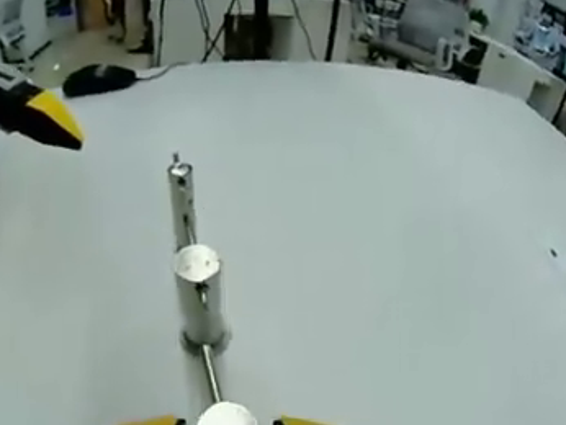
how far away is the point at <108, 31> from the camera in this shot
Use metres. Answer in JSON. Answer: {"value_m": 3.931}
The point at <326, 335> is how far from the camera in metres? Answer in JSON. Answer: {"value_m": 0.186}
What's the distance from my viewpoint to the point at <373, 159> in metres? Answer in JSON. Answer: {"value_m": 0.342}
